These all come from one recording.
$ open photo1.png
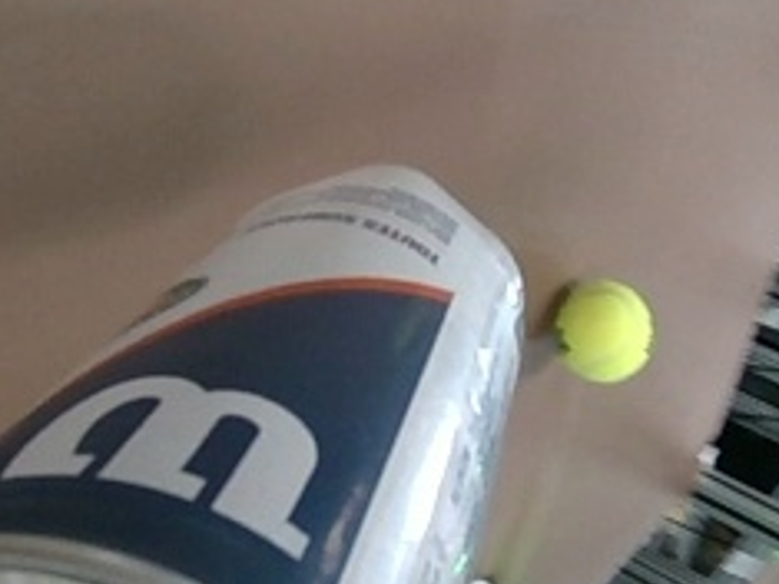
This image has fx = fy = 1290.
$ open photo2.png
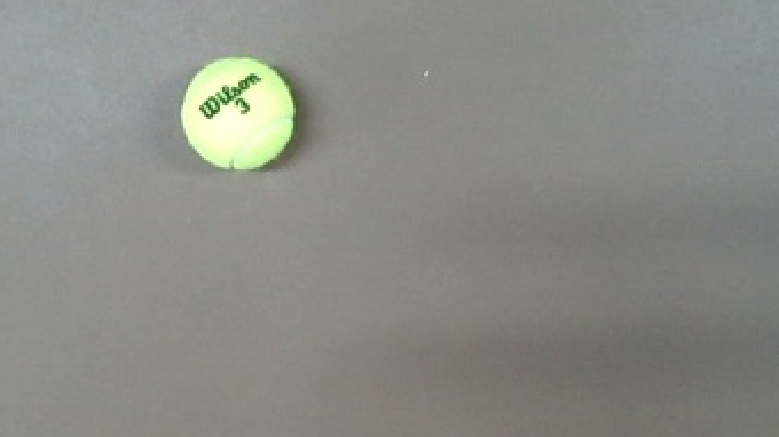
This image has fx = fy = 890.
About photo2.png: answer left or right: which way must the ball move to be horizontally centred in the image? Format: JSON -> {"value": "right"}
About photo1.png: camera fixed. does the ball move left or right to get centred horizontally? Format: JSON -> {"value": "left"}
